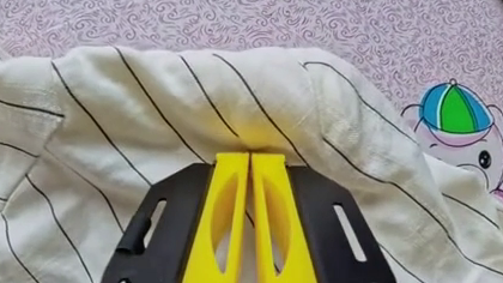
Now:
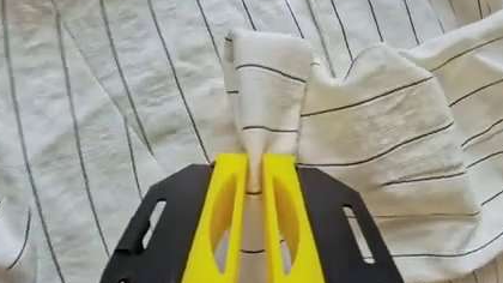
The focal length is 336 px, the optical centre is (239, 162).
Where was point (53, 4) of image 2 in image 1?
out of view
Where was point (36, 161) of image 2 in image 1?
out of view
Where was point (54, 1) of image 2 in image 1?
out of view
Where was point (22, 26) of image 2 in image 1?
out of view
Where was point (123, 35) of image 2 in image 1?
out of view
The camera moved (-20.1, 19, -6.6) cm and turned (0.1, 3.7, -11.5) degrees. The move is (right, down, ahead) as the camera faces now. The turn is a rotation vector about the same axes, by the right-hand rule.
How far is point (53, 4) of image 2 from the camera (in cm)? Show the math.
In image 1: out of view, so can't triangulate
Estimated depth ≈ 15.1 cm
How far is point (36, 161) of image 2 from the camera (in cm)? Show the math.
In image 1: out of view, so can't triangulate
Estimated depth ≈ 14.9 cm
